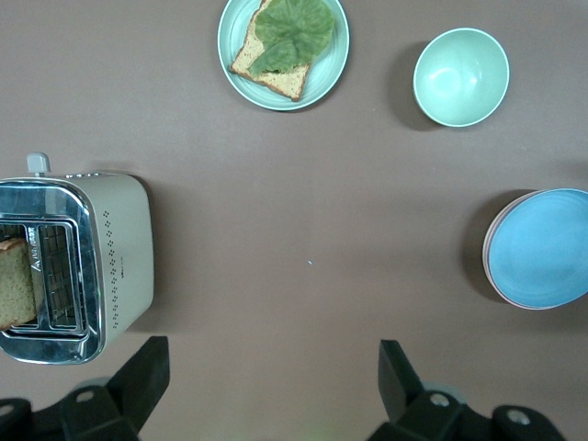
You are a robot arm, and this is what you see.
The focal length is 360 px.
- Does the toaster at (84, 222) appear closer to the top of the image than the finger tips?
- Yes.
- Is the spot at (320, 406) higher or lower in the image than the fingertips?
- In the image, the spot at (320, 406) appears lower than the fingertips.
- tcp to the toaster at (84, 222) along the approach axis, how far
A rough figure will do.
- About 28 centimetres, forward only.
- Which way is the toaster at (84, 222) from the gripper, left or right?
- Left, no doubt.
